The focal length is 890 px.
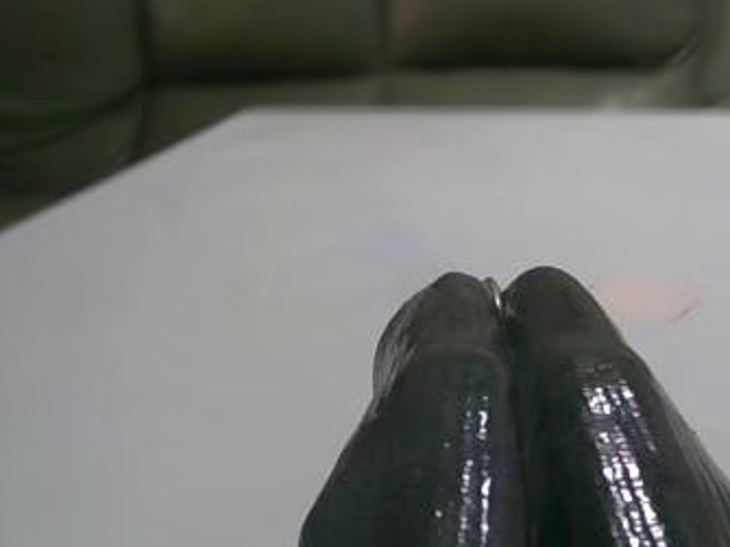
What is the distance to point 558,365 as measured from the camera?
7.1cm

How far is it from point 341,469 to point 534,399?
0.054 feet

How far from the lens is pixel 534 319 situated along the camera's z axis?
0.262 ft

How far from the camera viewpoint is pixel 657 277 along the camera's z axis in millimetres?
406

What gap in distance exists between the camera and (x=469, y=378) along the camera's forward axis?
0.069 meters

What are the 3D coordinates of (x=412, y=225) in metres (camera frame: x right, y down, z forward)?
(0.028, -0.027, 0.504)

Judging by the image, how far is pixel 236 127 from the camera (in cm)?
84.6

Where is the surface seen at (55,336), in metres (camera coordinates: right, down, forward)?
(-0.136, 0.028, 0.398)

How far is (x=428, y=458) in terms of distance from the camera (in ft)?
0.209

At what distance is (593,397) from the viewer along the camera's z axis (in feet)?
0.221

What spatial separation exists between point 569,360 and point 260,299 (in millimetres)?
354

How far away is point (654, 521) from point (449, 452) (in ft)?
0.050

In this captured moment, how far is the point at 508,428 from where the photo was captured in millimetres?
68

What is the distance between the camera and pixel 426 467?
63mm

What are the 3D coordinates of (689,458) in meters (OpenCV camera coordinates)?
(0.024, 0.014, 0.065)

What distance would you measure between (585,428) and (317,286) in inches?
14.35

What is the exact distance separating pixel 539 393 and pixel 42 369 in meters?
0.333
